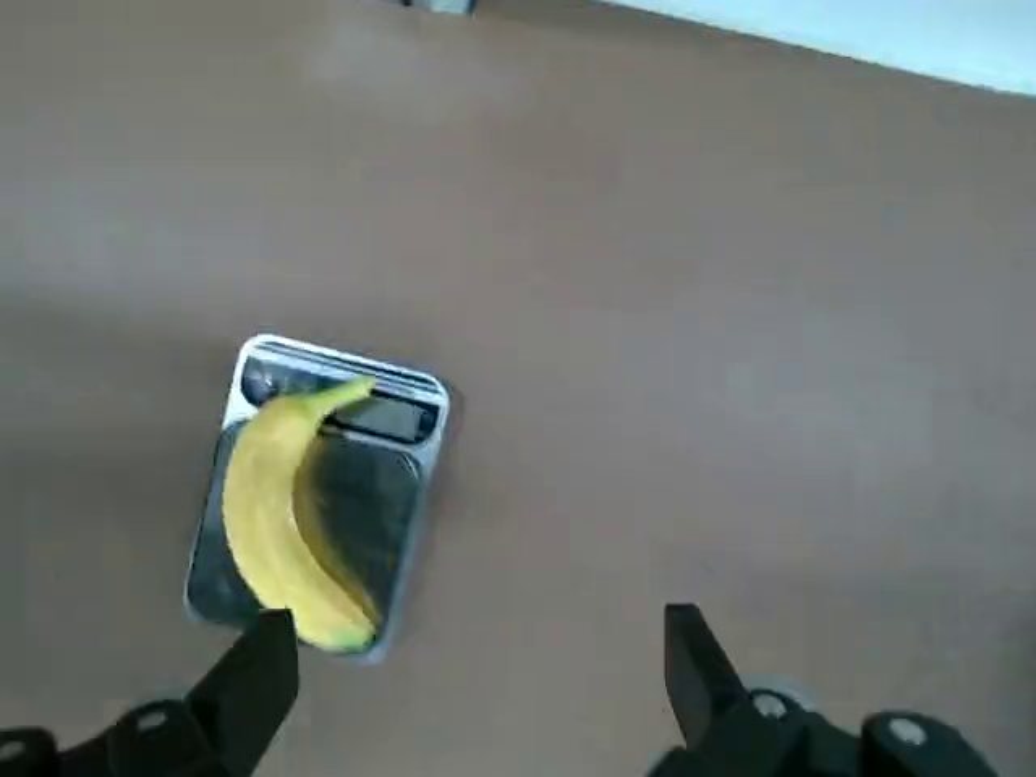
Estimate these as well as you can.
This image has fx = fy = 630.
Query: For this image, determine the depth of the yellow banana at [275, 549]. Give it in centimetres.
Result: 37.8
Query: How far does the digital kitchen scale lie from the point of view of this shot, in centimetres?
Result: 41.5
